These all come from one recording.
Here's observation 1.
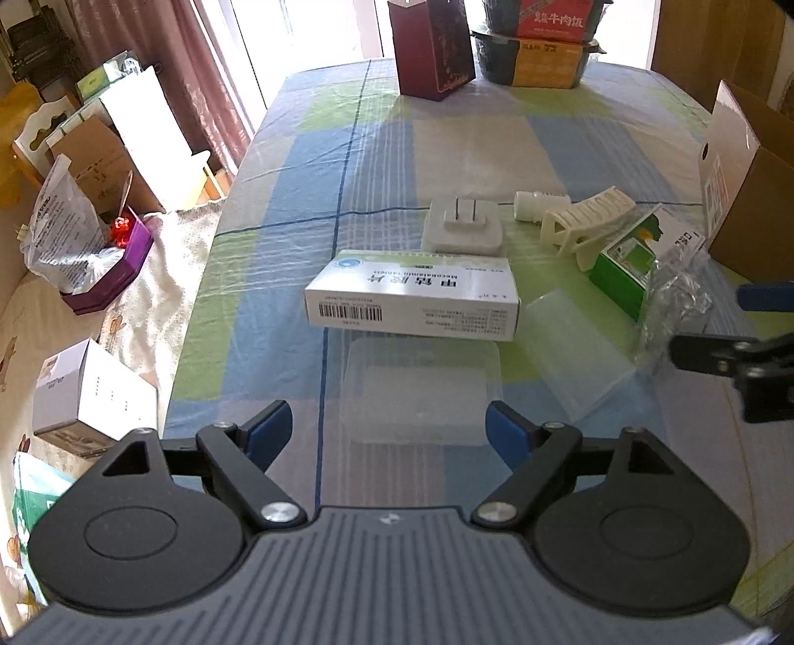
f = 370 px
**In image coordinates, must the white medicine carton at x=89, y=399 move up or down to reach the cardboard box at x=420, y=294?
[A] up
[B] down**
A

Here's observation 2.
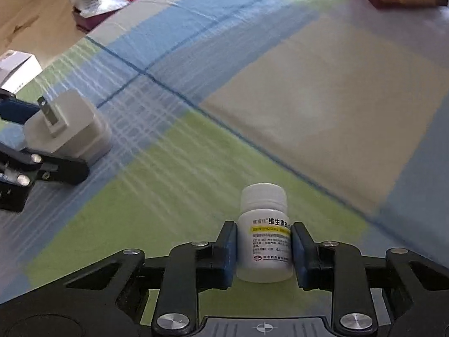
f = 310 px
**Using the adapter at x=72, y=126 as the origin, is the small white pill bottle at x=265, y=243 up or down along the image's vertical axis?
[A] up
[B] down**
B

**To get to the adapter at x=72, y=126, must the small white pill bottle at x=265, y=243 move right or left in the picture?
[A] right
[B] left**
B

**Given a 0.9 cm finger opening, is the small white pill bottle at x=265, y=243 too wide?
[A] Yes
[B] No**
A

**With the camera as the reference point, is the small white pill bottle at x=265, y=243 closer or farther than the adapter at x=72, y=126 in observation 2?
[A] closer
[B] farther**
A

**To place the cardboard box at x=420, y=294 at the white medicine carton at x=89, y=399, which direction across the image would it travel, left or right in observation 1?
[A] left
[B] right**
A

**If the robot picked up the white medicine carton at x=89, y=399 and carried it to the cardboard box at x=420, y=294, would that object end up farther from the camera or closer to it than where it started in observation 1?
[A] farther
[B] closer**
B

